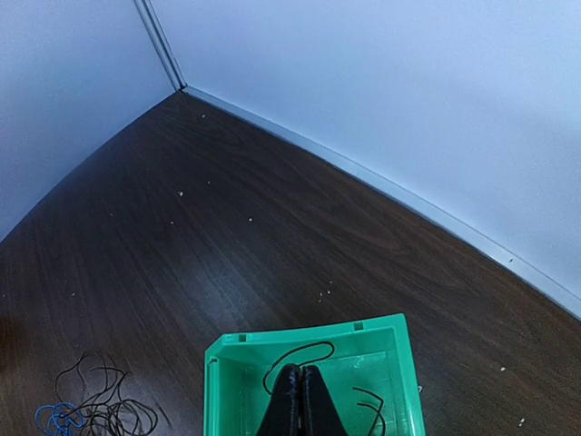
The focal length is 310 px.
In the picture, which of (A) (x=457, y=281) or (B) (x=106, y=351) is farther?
(B) (x=106, y=351)

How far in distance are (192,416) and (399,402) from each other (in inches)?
8.00

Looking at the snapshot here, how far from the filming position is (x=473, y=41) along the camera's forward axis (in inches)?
7.64

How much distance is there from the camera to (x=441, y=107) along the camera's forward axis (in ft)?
0.88

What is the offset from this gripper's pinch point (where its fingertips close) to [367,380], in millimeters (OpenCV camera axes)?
(65, 96, 158)

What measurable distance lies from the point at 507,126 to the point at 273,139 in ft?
1.15

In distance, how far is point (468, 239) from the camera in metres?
0.32

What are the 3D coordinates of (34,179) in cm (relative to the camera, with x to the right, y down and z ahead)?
(-65.0, -9.1, 57.1)

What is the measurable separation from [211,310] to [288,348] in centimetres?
13.3

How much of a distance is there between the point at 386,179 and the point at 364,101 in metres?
0.11

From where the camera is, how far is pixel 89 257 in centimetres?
41.6

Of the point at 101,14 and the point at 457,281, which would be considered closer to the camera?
the point at 457,281

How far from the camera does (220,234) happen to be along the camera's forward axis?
391 mm

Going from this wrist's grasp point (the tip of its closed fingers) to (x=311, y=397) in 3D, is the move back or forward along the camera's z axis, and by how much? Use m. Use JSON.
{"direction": "back", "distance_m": 0.021}

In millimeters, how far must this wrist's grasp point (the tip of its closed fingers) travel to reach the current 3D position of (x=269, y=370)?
206

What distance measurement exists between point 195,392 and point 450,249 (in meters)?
0.32

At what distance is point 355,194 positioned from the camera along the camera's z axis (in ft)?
1.27

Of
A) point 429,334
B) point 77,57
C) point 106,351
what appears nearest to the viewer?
point 429,334

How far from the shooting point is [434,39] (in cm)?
22.1

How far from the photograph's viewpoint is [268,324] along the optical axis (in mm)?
306

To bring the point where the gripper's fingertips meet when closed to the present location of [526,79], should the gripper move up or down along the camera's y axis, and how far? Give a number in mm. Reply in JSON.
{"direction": "up", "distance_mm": 163}

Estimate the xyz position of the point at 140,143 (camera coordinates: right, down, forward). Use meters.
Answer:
(-0.329, -0.155, 0.586)

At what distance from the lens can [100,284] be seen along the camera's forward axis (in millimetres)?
379

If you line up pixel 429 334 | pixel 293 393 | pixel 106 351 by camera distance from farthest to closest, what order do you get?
pixel 106 351, pixel 429 334, pixel 293 393

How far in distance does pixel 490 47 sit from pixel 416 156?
0.546 feet

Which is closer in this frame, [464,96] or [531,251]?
[464,96]

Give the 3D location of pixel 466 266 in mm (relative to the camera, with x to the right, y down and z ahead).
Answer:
(187, 55, 298)
